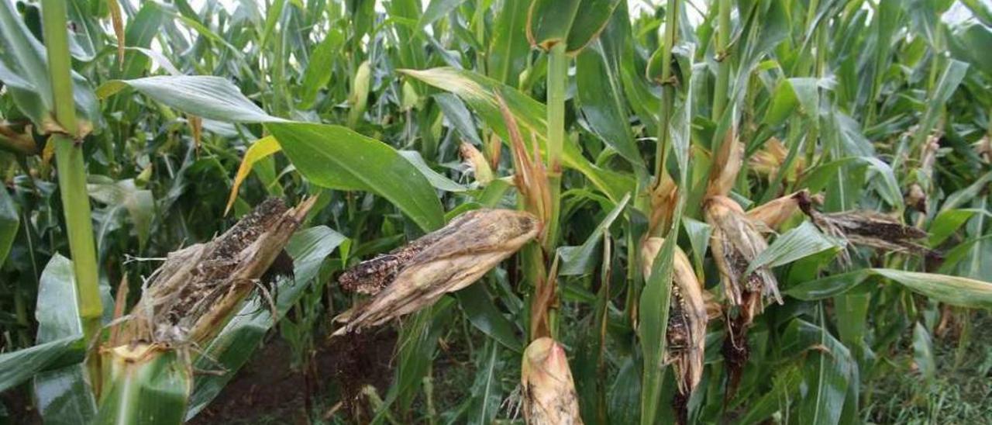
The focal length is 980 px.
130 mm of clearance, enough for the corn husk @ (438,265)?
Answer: Yes.
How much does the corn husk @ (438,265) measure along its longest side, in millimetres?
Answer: 204 mm.
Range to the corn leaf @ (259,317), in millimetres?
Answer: 1085 mm.
